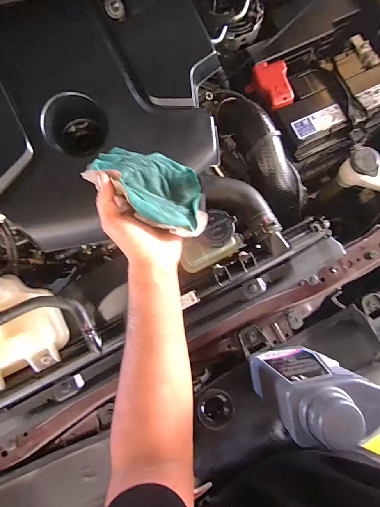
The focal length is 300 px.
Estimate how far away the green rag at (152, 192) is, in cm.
38.5
